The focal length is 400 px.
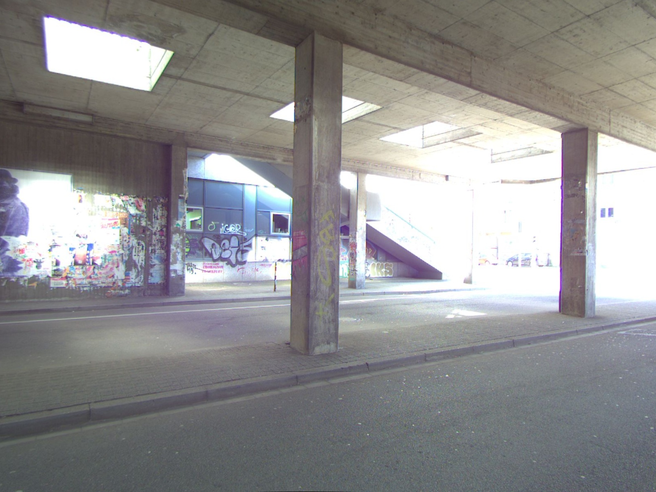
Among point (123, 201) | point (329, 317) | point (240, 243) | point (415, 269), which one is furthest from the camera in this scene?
point (415, 269)

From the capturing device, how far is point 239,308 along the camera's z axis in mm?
9831

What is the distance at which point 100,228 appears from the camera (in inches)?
438

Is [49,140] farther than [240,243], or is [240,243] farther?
[240,243]

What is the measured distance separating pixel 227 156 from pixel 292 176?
12.1 metres

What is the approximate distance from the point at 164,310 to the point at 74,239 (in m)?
3.86

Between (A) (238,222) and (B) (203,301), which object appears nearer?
(B) (203,301)

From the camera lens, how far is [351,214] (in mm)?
16148

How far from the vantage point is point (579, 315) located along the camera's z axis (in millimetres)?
8884

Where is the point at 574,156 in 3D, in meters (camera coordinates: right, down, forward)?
(5.48, -1.93, 9.31)

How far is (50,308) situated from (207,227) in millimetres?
7454

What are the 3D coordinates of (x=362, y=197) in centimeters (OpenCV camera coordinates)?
(136, -188, 1618)

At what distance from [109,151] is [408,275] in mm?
14921

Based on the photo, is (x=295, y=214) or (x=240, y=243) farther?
(x=240, y=243)

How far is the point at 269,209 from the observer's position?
1787cm

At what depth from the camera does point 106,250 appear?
11.2 metres

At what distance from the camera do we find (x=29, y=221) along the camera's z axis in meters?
10.2

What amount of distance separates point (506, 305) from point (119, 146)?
11633mm

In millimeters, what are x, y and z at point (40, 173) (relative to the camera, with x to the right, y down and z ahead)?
(-7585, -1834, 10319)

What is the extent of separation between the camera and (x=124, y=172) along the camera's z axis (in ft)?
37.6

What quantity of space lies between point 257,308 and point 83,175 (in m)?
6.09

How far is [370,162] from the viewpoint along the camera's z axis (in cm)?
1643

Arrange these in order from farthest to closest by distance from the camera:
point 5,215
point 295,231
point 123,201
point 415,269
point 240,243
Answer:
point 415,269
point 240,243
point 123,201
point 5,215
point 295,231
